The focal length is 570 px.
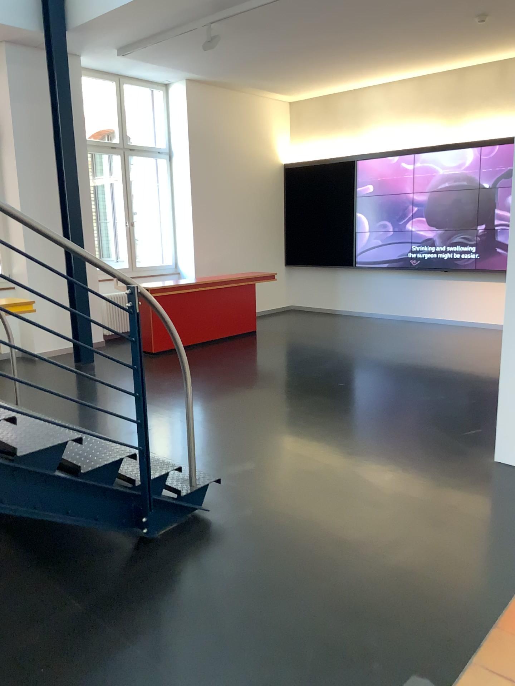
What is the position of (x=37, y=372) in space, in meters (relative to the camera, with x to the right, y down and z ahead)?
(-0.91, 0.15, 2.37)

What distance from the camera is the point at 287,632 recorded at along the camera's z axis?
231cm

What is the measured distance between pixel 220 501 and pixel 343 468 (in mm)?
896

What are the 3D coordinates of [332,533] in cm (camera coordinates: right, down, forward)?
(40, 105, 304)

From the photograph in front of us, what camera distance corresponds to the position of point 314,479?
3666 mm

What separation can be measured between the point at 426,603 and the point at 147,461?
1463 millimetres

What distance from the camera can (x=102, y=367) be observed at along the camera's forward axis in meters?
2.56

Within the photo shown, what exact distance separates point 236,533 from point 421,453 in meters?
1.61

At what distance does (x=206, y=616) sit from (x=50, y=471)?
0.95 meters

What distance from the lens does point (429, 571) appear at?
8.85 ft

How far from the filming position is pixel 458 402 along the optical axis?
500 centimetres

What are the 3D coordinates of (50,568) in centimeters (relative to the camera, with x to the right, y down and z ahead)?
(-99, 112, 276)

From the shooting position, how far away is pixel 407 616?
7.85 feet

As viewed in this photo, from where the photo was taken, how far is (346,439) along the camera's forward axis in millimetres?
4309

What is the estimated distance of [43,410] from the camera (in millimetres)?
2441

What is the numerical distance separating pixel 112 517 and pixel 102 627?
0.52 metres

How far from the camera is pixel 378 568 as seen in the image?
273cm

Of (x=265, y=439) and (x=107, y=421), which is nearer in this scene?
(x=107, y=421)

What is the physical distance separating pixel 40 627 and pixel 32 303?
1.34 meters
